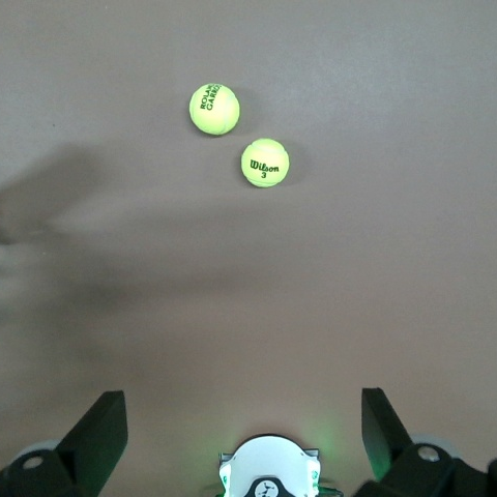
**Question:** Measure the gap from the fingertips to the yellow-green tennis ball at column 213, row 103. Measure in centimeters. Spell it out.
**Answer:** Forty-four centimetres.

